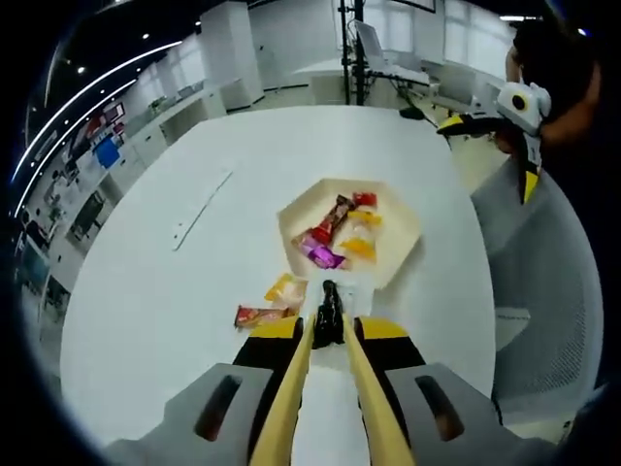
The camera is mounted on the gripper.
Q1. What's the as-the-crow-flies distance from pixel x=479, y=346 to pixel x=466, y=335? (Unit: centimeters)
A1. 3 cm

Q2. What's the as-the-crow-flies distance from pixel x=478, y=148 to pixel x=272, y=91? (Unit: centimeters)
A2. 450 cm

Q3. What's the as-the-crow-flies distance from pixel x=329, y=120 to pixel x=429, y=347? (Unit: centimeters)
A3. 68 cm

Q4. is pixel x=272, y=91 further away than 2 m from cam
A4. yes

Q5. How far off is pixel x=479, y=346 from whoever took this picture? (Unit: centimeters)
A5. 19 cm

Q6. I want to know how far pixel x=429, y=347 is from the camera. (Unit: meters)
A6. 0.21 m

